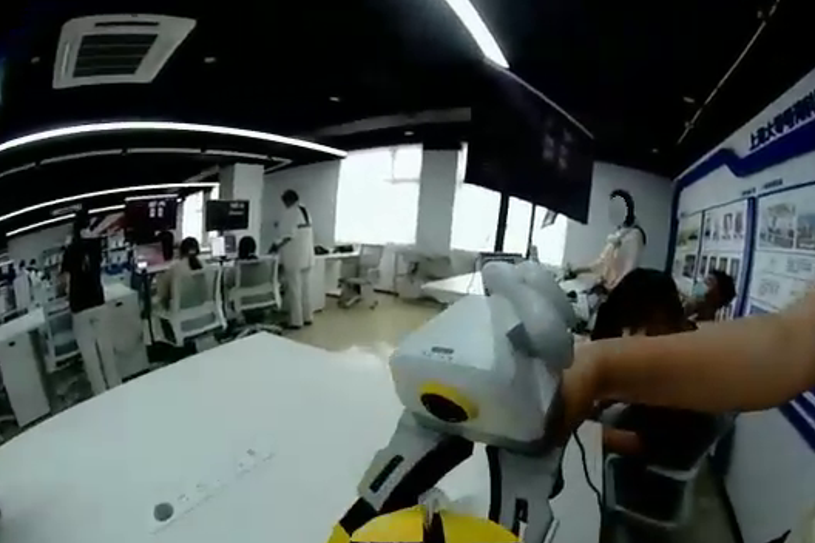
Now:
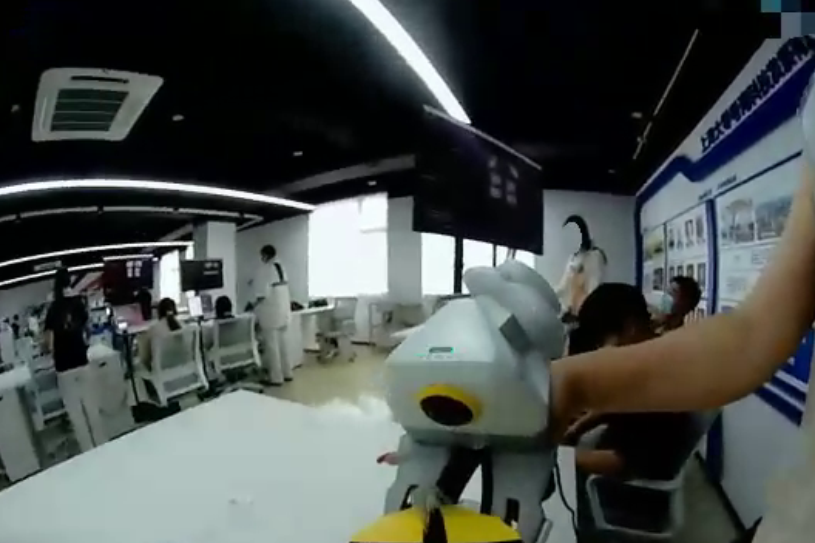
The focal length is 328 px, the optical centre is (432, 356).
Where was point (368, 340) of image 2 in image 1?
[391, 289]
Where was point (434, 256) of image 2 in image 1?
[467, 213]
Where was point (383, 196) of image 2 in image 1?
[418, 148]
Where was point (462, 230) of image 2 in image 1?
[508, 188]
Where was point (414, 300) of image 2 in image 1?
[441, 253]
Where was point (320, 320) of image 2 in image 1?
[344, 265]
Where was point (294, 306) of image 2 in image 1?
[318, 250]
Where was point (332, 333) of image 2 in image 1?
[355, 280]
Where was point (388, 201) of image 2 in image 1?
[423, 153]
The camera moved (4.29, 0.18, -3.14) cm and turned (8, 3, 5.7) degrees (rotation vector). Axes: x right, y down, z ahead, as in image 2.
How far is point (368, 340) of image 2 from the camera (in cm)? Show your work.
Same point in image 1: (391, 289)
Lens distortion: small
Corrected for the turn = (391, 289) rotated by (-8, -3, -5.7) degrees = (370, 340)
Parallax in x = 370 − 368 = 2 px, too small to triangulate
Depth by eye ≈ 521.0 cm
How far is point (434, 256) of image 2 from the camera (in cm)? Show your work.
Same point in image 1: (467, 213)
Lens distortion: too large to triangulate
Depth by eye ≈ 501.2 cm
